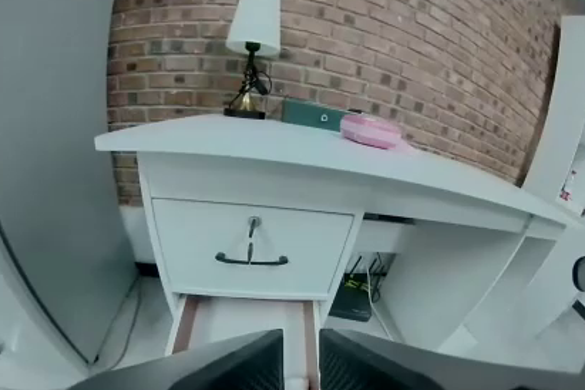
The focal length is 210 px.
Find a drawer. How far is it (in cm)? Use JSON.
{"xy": [205, 238], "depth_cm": 33.2}
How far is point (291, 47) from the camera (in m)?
0.653
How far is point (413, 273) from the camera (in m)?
0.903
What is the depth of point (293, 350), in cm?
49.3
